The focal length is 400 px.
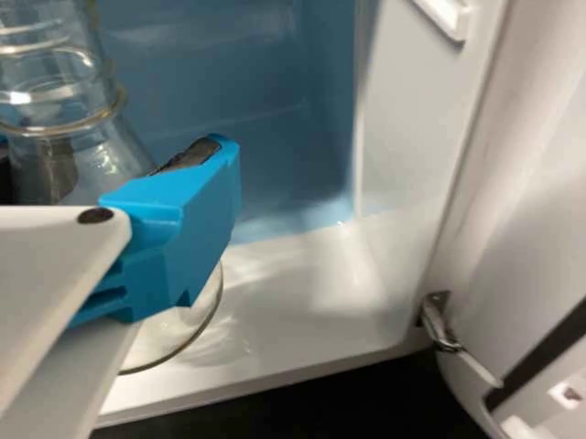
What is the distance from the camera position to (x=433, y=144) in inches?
4.60

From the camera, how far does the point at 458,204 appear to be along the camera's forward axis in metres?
0.120

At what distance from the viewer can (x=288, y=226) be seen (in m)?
0.260

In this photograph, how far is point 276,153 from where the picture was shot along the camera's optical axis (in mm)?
305

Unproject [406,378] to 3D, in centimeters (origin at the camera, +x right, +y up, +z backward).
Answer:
(6.5, -8.8, -22.3)

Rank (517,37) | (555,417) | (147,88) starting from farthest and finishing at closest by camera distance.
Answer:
(147,88), (555,417), (517,37)

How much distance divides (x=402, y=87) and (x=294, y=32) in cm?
18.8

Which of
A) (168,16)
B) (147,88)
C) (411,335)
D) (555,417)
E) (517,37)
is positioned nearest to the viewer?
(517,37)

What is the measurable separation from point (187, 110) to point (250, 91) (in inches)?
2.09

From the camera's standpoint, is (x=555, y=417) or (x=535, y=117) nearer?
(x=535, y=117)

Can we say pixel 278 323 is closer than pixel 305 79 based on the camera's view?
Yes

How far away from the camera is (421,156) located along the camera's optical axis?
12.8 centimetres

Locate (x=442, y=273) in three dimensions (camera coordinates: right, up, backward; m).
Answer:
(0.059, -0.021, -0.154)

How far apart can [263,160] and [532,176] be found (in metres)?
0.220

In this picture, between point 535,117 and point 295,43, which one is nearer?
point 535,117

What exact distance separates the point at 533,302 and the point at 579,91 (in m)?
0.067

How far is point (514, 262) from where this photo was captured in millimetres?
120

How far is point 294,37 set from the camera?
29.3 cm

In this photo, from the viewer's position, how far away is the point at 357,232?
0.815ft

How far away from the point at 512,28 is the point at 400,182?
3.04 inches

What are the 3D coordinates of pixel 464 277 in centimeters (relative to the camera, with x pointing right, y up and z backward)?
(6.4, -2.1, -14.7)

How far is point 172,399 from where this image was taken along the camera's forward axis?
20.6cm

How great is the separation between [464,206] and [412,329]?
9.4cm
